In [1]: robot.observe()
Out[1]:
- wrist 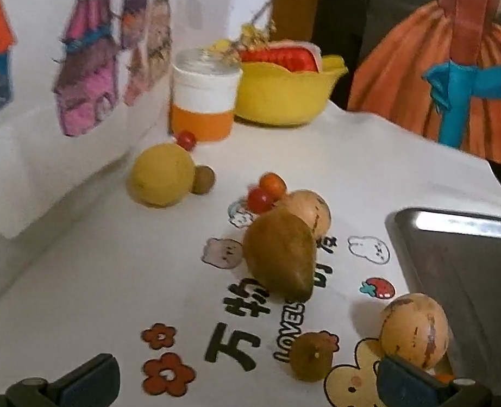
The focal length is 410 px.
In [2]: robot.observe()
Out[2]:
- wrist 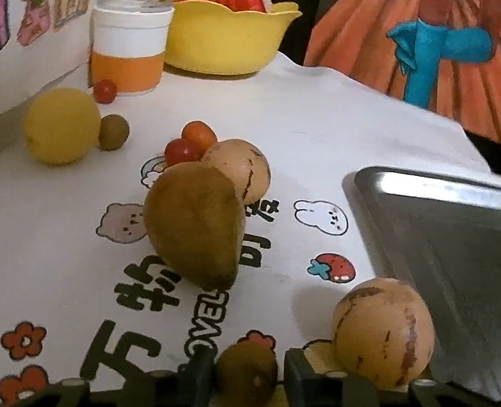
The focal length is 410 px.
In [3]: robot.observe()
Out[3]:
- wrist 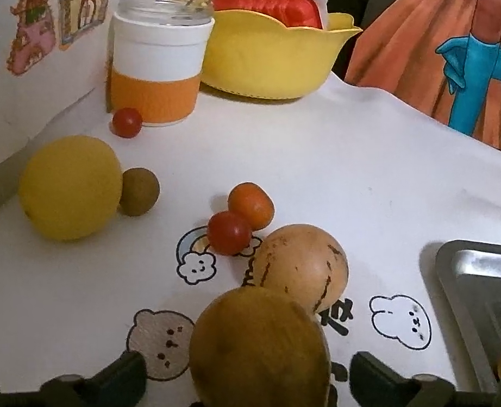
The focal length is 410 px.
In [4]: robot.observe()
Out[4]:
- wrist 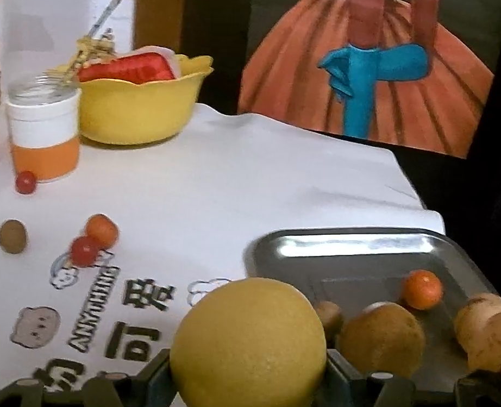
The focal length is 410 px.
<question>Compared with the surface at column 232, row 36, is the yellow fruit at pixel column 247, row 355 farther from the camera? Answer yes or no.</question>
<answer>no</answer>
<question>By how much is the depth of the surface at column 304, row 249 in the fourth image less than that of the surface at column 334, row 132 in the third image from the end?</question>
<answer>7.5 cm</answer>
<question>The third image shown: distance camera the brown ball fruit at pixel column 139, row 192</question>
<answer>23.2 cm</answer>
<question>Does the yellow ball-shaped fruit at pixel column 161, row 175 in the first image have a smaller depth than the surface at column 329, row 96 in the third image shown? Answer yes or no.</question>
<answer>yes</answer>
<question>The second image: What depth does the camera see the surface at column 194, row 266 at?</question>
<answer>18.3 cm</answer>
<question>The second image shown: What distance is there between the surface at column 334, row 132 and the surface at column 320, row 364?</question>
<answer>29.5 cm</answer>
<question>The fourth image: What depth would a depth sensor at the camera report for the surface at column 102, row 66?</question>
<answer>49.2 cm</answer>
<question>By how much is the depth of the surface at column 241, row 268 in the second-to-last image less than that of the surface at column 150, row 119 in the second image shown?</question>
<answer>14.5 cm</answer>
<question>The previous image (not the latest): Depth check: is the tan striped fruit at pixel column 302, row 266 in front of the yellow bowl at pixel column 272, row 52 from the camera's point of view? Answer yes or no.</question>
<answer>yes</answer>
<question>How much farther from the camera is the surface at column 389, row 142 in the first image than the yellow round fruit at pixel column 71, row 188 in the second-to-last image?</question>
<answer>42.8 cm</answer>
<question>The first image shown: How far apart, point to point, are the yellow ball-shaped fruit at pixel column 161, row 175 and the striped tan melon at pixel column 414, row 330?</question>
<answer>24.0 cm</answer>
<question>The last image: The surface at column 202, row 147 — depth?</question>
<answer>53.0 cm</answer>
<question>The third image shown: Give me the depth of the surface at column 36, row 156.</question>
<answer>18.9 cm</answer>
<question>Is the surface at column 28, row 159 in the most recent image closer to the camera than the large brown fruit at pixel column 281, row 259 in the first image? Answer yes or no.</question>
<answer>no</answer>
